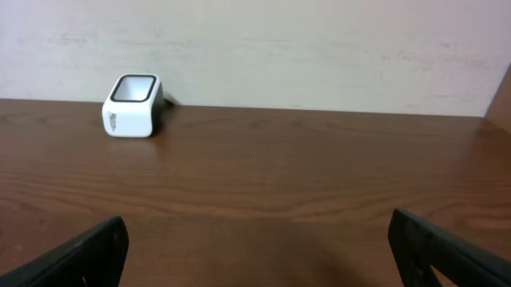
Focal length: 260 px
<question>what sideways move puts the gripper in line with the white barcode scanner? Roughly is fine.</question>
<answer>left by 21 centimetres</answer>
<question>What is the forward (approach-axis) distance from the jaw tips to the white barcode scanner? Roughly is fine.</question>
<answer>36 centimetres</answer>
